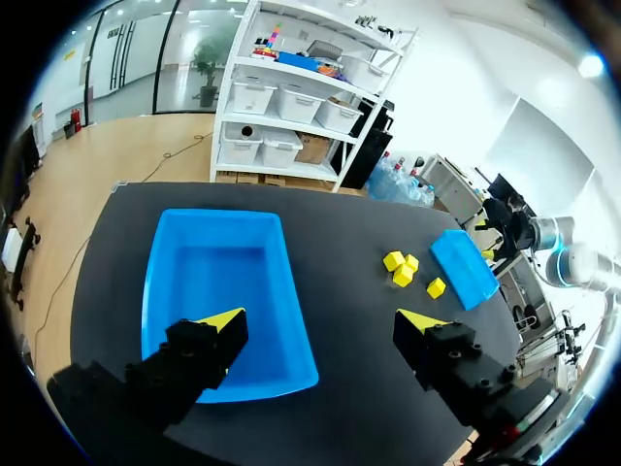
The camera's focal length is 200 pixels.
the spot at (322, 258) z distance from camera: 0.357m
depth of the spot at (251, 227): 0.284m
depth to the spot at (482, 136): 2.342m
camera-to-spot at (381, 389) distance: 0.232m
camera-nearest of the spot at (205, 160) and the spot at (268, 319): the spot at (268, 319)
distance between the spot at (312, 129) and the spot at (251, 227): 1.304m
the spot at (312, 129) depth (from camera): 1.337m
